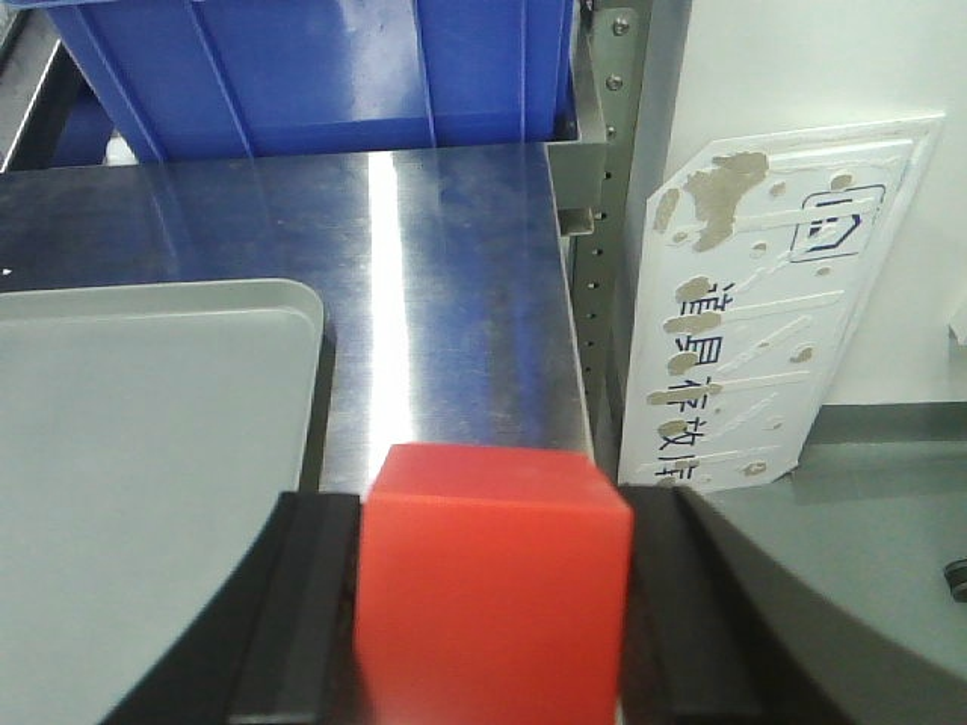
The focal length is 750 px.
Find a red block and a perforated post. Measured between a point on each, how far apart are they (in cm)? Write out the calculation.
Red block: at (493, 589), depth ≈ 8.6 cm
Perforated post: at (605, 228), depth ≈ 77.0 cm
Offset across the image ≈ 18.7 cm
Depth offset = 77.0 − 8.6 = 68.4 cm
Straight-line distance = √(offset across the image² + depth offset²) = √(18.7² + 68.4²) = 70.9 cm
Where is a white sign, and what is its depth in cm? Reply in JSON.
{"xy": [772, 302], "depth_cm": 95.0}
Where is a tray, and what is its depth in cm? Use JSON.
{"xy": [135, 425], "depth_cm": 38.1}
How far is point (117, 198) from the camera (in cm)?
51.4
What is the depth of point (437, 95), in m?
0.52
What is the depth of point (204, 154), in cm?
54.7
